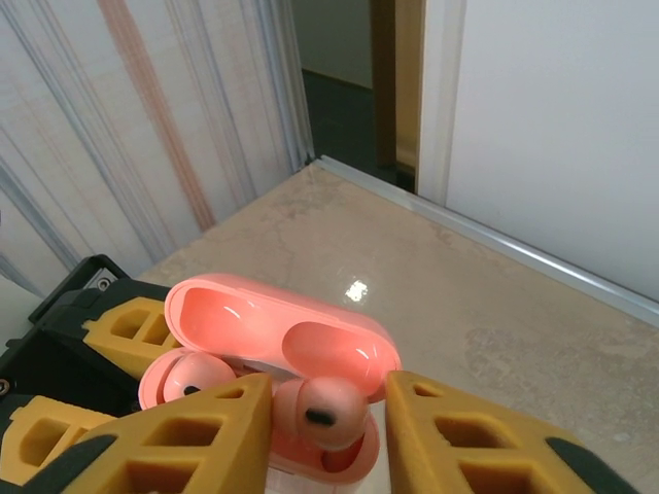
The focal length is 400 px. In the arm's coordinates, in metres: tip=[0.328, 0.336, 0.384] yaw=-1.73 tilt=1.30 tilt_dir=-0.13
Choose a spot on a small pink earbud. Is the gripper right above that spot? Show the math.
Small pink earbud: at (198, 371)
Where the gripper would land: (335, 398)
Gap right in the picture: about -0.031 m
Gap up in the picture: about 0.005 m
Picture right, in the arm's axes = (cos(yaw), sin(yaw)) = (cos(-1.73), sin(-1.73)) = (-0.159, -0.987)
Picture up, in the arm's axes = (-sin(yaw), cos(yaw)) = (0.987, -0.159)
Move = gap right * picture right + gap up * picture up = -0.031 * (-0.159, -0.987) + 0.005 * (0.987, -0.159) = (0.010, 0.030) m
Target = tip + move = (0.328, 0.336) + (0.010, 0.030) = (0.338, 0.366) m
Length of the move = sqrt(0.010^2 + 0.030^2) = 0.032 m
Lined up (within 0.02 m)? 0.032 >= 0.02, so no
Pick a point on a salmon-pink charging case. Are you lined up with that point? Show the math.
Salmon-pink charging case: at (228, 316)
Where the gripper would land: (335, 398)
Gap right in the picture: about -0.025 m
Gap up in the picture: about 0.019 m
Picture right, in the arm's axes = (cos(yaw), sin(yaw)) = (cos(-1.73), sin(-1.73)) = (-0.159, -0.987)
Picture up, in the arm's axes = (-sin(yaw), cos(yaw)) = (0.987, -0.159)
Move = gap right * picture right + gap up * picture up = -0.025 * (-0.159, -0.987) + 0.019 * (0.987, -0.159) = (0.023, 0.022) m
Target = tip + move = (0.328, 0.336) + (0.023, 0.022) = (0.351, 0.358) m
Length of the move = sqrt(0.023^2 + 0.022^2) = 0.032 m
Lined up (within 0.02 m)? 0.032 >= 0.02, so no
